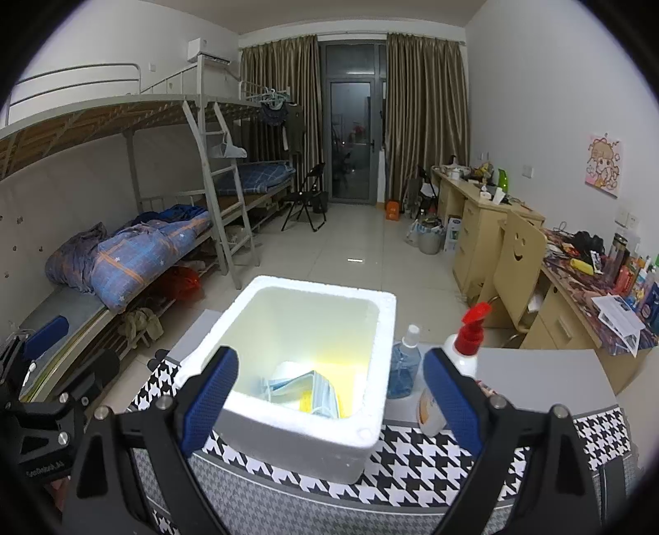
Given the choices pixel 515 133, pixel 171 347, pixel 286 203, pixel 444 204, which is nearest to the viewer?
pixel 171 347

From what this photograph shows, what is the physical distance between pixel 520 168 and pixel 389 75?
2.210m

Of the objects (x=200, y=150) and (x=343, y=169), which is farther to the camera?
(x=343, y=169)

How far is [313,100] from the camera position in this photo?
2890 millimetres

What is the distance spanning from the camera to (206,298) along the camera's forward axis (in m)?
1.771

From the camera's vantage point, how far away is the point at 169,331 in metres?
1.449

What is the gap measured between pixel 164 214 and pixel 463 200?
265.6cm

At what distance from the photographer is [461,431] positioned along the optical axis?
6.8 centimetres

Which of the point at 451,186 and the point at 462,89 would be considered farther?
the point at 462,89

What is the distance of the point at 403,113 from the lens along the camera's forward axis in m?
2.763

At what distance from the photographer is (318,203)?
10.511 feet

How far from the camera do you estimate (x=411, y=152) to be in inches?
118.03

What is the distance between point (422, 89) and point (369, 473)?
151.29 inches

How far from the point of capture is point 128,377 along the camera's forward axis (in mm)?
1089

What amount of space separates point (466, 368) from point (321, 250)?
226.8cm

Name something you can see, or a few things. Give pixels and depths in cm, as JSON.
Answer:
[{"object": "face masks", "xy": [323, 396], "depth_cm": 27.0}, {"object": "foam box", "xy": [372, 411], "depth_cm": 16.0}, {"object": "tabletop", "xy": [416, 473], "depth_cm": 23.0}]

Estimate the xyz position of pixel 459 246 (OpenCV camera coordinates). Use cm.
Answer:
(104.3, -27.4, 182.8)

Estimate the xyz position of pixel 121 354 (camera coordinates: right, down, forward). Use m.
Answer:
(-1.266, 0.448, 1.095)
